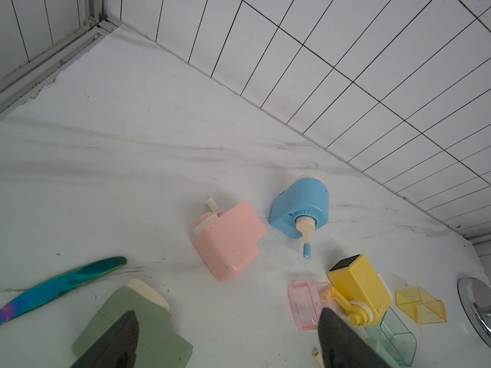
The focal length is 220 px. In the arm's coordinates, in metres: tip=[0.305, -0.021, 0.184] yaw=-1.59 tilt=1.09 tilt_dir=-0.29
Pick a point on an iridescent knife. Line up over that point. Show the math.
Iridescent knife: pixel (33, 295)
Spot straight below the gripper: (159, 328)
Error right in the picture ≈ -0.103 m
Error up in the picture ≈ 0.025 m
Picture right, in the arm's axes = (cos(yaw), sin(yaw)) = (cos(-1.59), sin(-1.59)) = (-0.019, -1.000)
Picture up, in the arm's axes = (-sin(yaw), cos(yaw)) = (1.000, -0.019)
Move = error right * picture right + error up * picture up = -0.103 * (-0.019, -1.000) + 0.025 * (1.000, -0.019) = (0.027, 0.103) m
Goal = tip + move = (0.305, -0.021) + (0.027, 0.103) = (0.332, 0.082) m
Length of the move = sqrt(0.027^2 + 0.103^2) = 0.106 m
Lined up before moving (within 0.02 m)? 0.106 >= 0.02, so no
